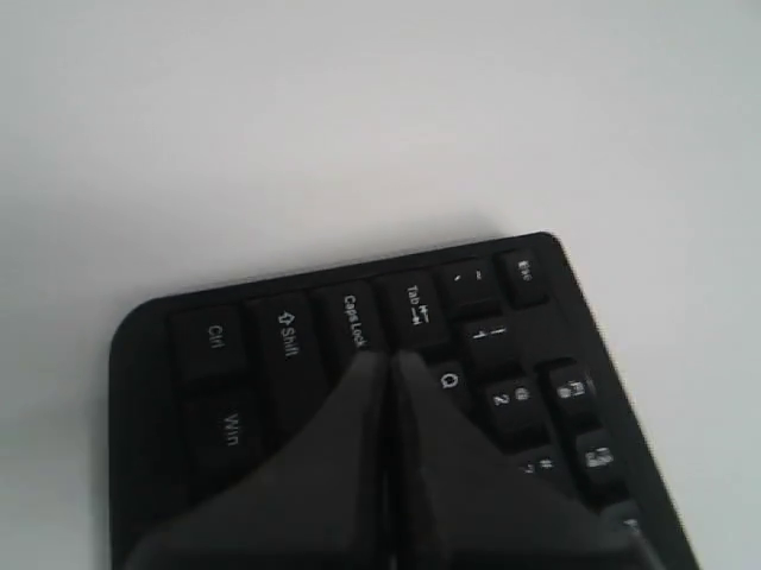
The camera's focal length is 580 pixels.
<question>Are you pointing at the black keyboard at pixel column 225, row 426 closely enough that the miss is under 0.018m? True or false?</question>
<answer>false</answer>
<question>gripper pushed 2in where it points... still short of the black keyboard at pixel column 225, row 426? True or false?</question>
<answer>false</answer>
